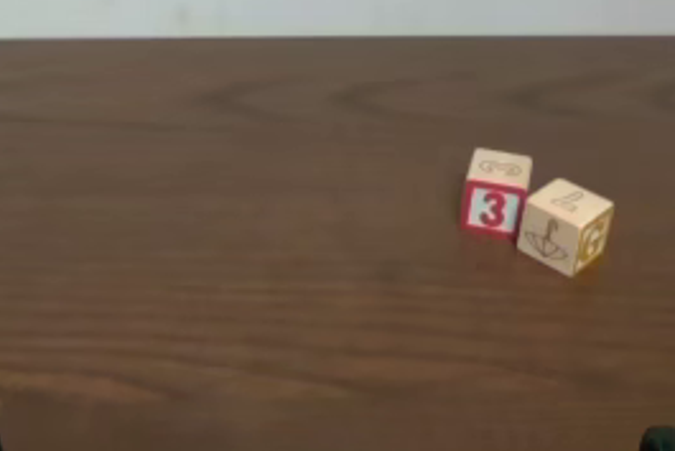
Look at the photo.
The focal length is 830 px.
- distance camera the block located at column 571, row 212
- About 373 mm.
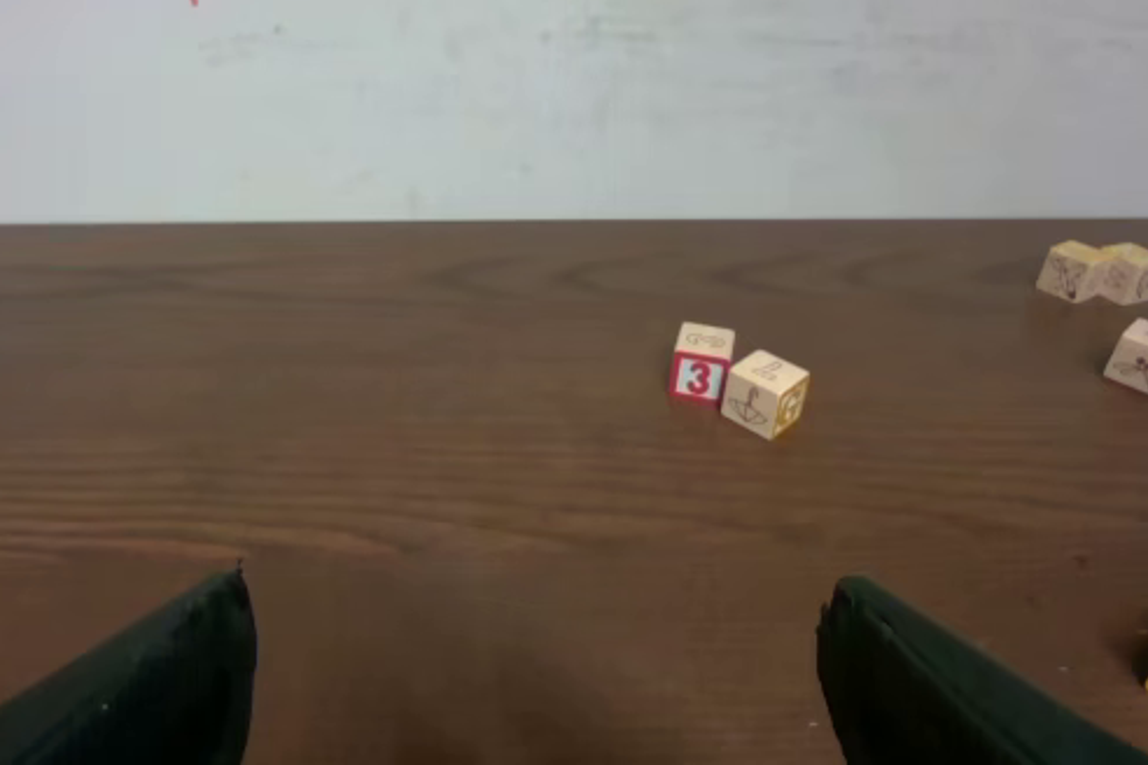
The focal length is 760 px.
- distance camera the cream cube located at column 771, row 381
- About 373 mm.
